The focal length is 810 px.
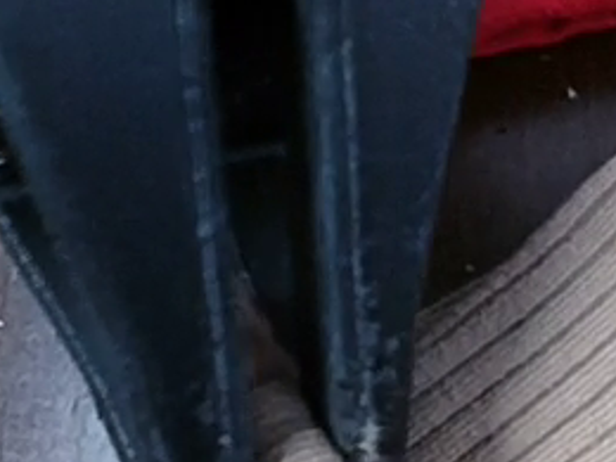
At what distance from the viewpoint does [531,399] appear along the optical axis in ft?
0.365

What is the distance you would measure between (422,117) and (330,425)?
3.4cm

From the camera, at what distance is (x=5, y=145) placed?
6.4cm

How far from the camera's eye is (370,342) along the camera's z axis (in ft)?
0.270

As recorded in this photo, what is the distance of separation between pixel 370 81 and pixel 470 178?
0.067m

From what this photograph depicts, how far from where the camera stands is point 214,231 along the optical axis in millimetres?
72

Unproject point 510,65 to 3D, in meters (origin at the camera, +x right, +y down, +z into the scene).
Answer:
(0.039, -0.032, 0.151)

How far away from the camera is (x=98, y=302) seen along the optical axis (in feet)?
0.225

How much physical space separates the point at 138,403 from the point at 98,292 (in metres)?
0.011

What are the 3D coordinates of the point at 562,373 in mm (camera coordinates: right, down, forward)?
(37, 21, 112)

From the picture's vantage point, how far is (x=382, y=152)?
79 mm

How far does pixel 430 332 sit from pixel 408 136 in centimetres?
5.0

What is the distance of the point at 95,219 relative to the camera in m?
0.067

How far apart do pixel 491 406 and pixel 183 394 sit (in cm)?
5.6

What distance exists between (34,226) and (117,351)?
0.013 metres

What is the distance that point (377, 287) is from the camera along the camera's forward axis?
8.1cm

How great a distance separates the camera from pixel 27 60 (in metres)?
0.062

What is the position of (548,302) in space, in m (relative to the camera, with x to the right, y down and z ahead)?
(0.037, 0.011, 0.119)
